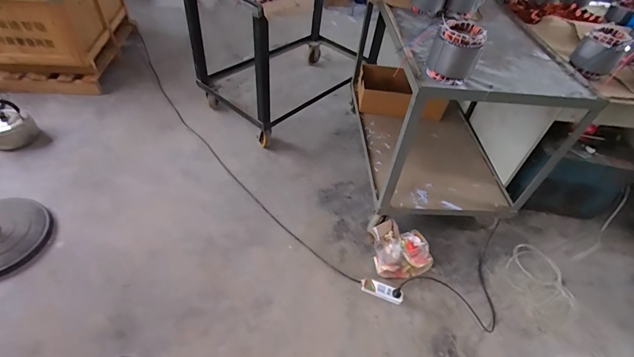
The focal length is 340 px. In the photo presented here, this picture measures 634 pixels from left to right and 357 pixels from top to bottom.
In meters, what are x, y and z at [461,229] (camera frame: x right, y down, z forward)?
(0.763, 0.267, 1.809)

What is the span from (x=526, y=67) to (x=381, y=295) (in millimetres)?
1114

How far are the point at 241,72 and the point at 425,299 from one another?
1921 mm

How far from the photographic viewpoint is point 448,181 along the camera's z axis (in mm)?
1775

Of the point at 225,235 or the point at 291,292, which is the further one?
the point at 225,235

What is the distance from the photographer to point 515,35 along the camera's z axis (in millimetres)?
1679

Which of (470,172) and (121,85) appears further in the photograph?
(121,85)

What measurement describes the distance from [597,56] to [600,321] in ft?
4.25

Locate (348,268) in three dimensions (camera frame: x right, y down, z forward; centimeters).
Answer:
(16.4, 46.1, 175.3)

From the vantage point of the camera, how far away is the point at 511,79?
4.194ft

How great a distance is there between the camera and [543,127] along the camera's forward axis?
158.7 centimetres

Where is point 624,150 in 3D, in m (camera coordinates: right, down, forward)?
(1.669, -0.154, 1.858)

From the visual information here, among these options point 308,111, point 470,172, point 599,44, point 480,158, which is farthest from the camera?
point 308,111

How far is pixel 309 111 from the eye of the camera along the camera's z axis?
2.46 m

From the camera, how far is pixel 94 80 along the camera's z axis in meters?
2.25

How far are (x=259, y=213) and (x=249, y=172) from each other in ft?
1.31

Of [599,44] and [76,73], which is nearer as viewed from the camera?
[599,44]

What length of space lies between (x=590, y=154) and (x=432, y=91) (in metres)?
1.20

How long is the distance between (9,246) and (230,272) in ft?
3.16

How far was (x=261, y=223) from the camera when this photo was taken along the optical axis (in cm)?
170.2

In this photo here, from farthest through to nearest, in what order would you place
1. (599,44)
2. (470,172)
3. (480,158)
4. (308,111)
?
(308,111)
(480,158)
(470,172)
(599,44)

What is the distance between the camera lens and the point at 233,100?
2321 millimetres

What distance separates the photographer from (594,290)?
1778 millimetres
